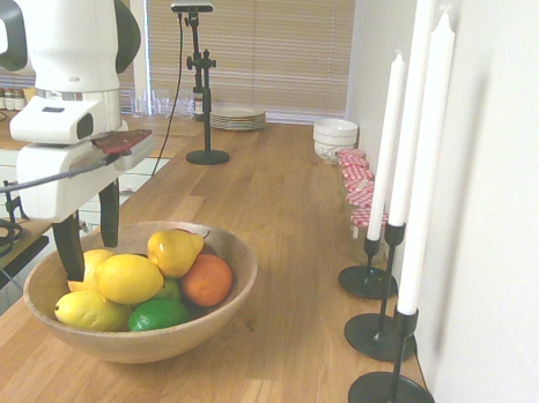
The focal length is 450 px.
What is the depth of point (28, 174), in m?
0.44
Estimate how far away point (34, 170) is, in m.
0.43
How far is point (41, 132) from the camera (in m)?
0.43
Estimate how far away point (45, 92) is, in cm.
46.7
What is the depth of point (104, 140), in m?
0.51
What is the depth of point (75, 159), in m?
0.48
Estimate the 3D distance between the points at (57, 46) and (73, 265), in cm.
24.1
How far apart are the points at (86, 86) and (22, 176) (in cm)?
11.0
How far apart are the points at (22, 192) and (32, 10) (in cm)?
17.9
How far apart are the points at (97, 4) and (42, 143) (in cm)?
15.1
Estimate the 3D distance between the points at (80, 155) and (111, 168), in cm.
7.3
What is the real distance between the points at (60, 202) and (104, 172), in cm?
9.7
